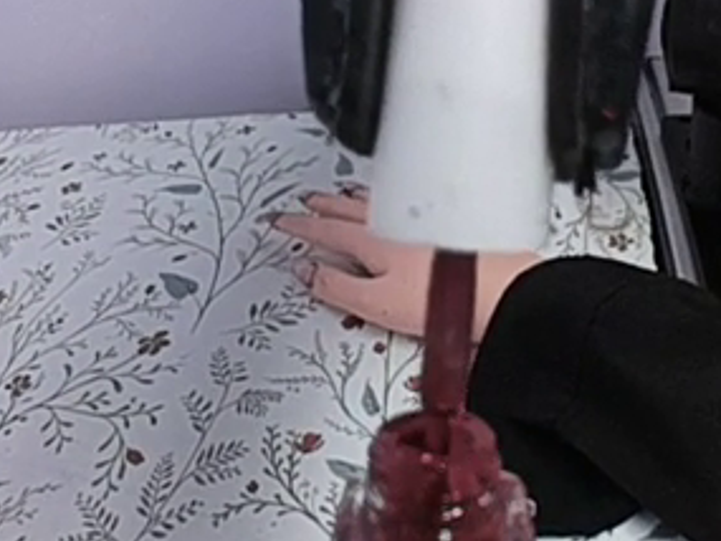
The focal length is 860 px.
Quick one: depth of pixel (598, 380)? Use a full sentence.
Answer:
The photo places pixel (598, 380) at a depth of 317 mm.
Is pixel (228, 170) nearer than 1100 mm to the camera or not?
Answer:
yes
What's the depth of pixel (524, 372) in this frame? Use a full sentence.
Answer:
Pixel (524, 372) sits 345 mm from the camera.
